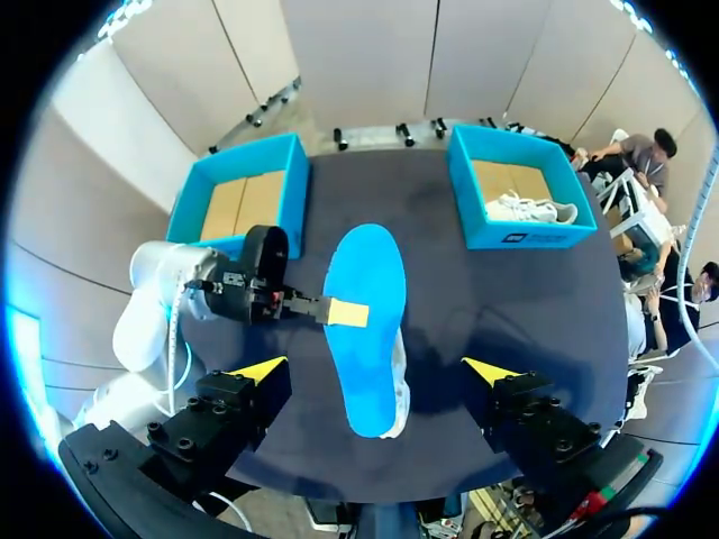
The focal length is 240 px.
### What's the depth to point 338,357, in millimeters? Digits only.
238

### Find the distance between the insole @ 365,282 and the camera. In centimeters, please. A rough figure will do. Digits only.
25

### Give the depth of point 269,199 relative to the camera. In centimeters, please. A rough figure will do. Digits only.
60

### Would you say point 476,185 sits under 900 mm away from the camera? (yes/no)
Yes

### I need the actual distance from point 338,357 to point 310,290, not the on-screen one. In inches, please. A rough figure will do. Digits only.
13

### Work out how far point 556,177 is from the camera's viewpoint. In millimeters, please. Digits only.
535

